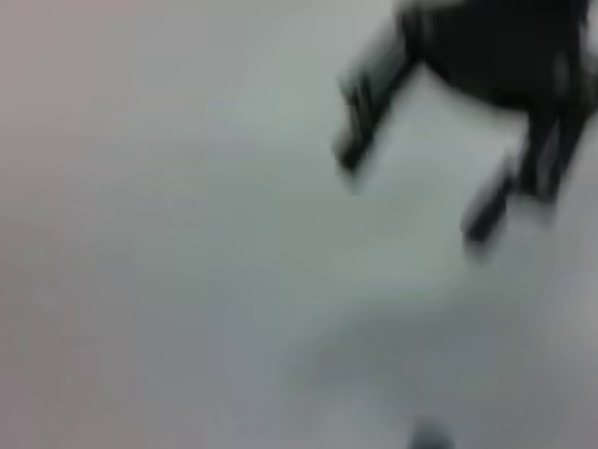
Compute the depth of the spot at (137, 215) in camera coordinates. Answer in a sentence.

From where the picture was taken, the spot at (137, 215) is about 0.424m away.

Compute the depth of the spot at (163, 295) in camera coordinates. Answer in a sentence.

From where the picture was taken, the spot at (163, 295) is about 0.394m away.

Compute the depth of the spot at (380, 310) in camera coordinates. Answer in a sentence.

From where the picture was taken, the spot at (380, 310) is about 0.375m away.

